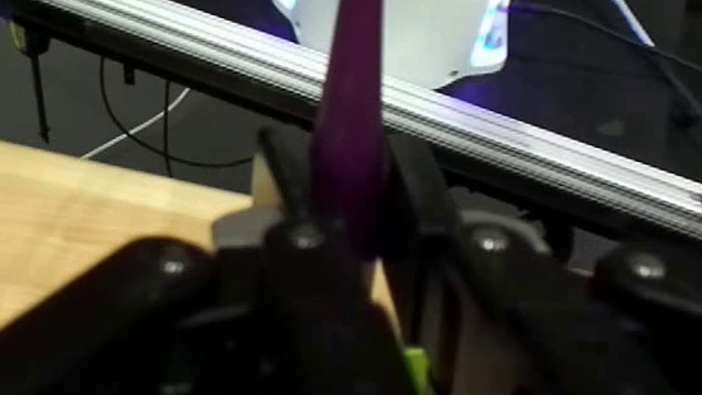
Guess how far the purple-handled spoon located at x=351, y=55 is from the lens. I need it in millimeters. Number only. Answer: 148
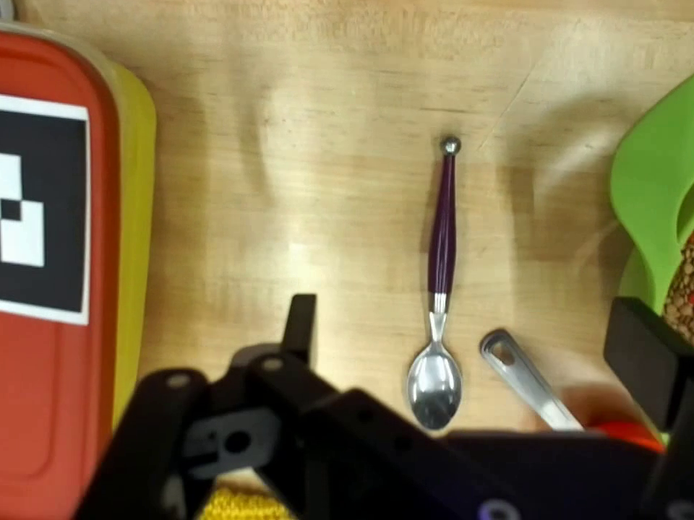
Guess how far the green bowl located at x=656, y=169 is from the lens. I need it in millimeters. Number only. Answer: 201
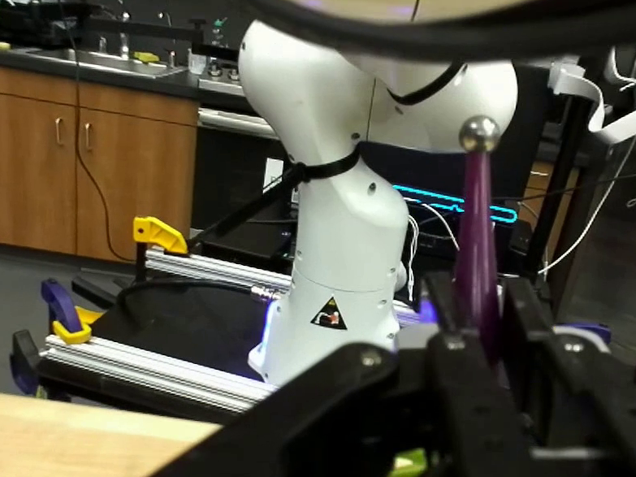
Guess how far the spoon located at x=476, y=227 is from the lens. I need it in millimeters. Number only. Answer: 158
